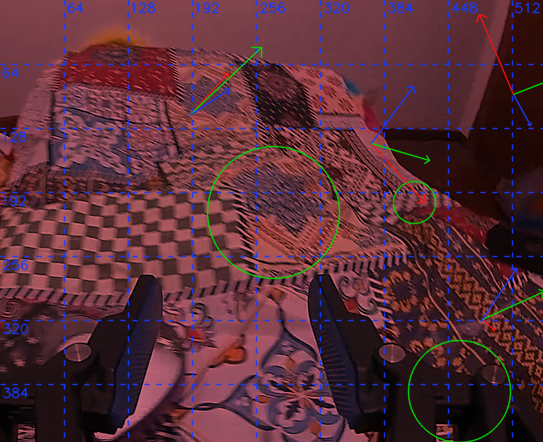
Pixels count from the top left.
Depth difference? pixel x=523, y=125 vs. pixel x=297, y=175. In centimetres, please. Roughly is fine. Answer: 116 centimetres
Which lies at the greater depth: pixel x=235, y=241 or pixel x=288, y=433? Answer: pixel x=235, y=241
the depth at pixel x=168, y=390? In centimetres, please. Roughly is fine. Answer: 20 centimetres
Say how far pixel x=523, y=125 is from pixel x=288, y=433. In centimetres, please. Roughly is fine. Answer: 211 centimetres
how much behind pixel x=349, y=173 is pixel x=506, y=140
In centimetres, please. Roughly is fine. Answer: 111 centimetres
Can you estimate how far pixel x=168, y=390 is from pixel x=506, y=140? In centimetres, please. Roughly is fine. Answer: 222 centimetres
